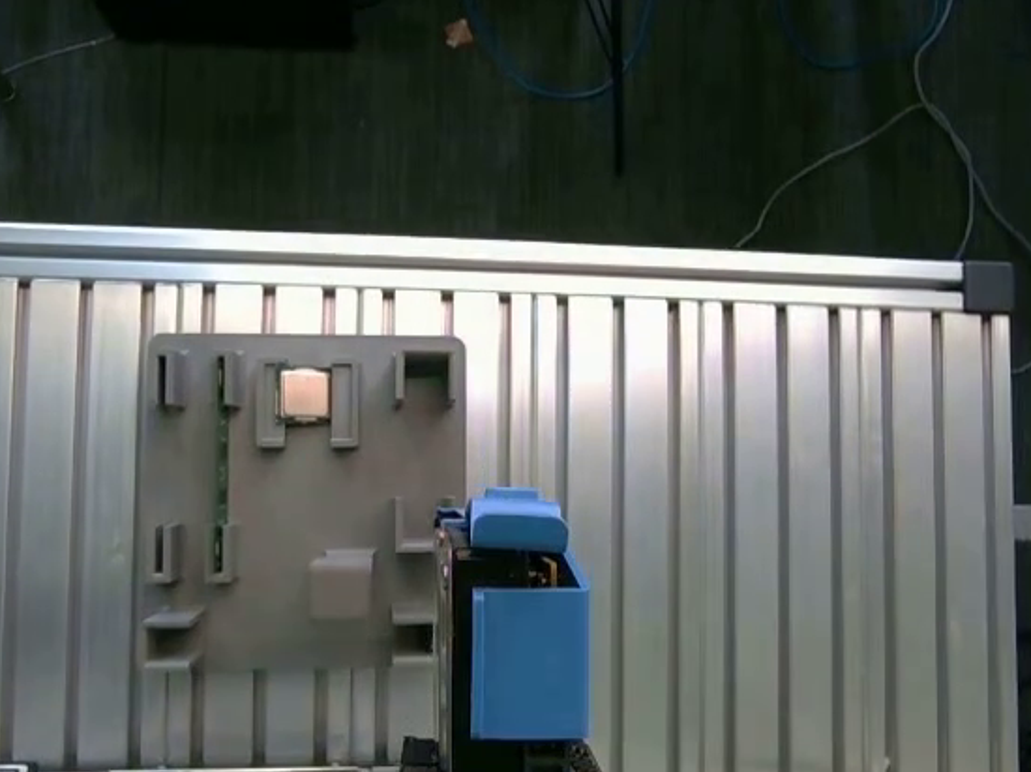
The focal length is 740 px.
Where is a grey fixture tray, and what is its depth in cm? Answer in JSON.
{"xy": [298, 456], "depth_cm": 47.9}
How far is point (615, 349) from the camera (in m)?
0.512
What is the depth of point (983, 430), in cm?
53.1
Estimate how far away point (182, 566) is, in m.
0.468
